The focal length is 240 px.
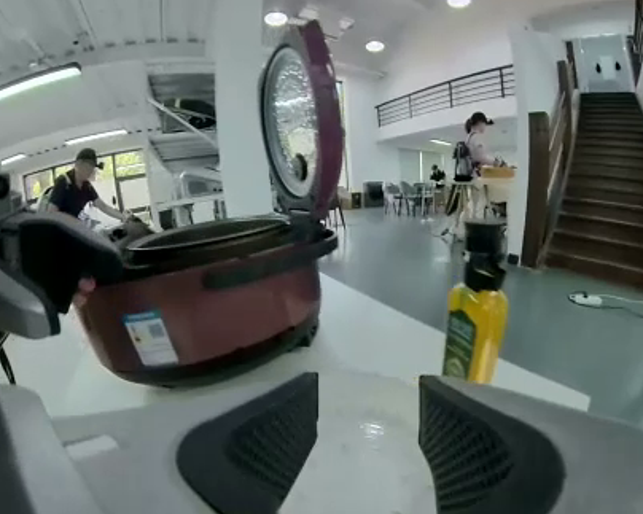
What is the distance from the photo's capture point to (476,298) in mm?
175

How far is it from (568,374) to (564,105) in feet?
11.78

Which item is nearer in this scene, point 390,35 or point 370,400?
point 370,400

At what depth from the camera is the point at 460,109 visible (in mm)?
4936

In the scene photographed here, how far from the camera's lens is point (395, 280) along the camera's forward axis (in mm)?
1930

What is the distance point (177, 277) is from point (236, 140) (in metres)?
1.35

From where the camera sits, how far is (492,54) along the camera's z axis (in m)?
3.78

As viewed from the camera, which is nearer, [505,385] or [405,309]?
[505,385]

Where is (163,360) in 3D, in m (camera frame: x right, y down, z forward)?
(-0.179, 0.112, 0.238)

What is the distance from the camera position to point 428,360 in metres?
0.30

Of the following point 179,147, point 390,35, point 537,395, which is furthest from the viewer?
point 390,35

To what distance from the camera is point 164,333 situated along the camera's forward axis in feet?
0.76

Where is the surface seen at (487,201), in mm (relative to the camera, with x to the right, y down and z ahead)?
(1484, -515, 1810)

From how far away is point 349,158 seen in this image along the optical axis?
23.751ft

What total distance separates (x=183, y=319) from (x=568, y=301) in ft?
6.12

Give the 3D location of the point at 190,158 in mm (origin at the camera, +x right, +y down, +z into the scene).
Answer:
(-1289, -935, 2149)

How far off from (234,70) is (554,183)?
2908 millimetres

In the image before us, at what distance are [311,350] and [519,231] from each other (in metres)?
2.10

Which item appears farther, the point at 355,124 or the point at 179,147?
the point at 355,124

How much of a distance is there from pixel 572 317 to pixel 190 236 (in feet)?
5.68

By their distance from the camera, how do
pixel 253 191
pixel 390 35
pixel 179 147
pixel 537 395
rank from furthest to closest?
pixel 390 35 > pixel 179 147 > pixel 253 191 > pixel 537 395

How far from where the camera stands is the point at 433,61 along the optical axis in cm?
507.0

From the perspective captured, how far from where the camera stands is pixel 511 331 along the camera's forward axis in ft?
3.19
